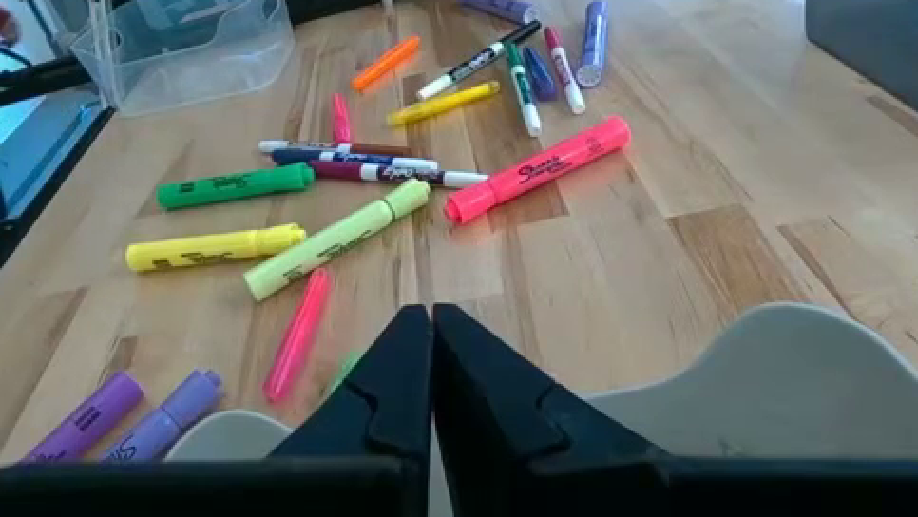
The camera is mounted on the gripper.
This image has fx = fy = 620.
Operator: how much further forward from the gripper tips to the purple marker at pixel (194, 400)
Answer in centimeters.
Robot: Roughly 14.4 cm.
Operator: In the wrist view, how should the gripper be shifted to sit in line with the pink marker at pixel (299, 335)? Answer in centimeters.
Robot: Left: 5.0 cm, then down: 10.6 cm.
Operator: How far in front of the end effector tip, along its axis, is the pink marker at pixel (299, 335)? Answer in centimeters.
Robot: Roughly 17.5 cm.
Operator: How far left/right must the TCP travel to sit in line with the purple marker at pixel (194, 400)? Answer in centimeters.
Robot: Left: 9.7 cm.
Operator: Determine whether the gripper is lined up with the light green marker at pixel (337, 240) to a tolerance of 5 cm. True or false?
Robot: False.
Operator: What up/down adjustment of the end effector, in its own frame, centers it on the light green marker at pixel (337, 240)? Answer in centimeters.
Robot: Down: 8.0 cm.
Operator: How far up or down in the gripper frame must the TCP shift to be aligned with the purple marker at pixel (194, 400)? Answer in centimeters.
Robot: Down: 12.3 cm.
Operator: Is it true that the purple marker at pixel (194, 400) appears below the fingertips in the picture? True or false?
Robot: True.
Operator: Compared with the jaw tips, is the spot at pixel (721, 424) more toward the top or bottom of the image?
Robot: Bottom.
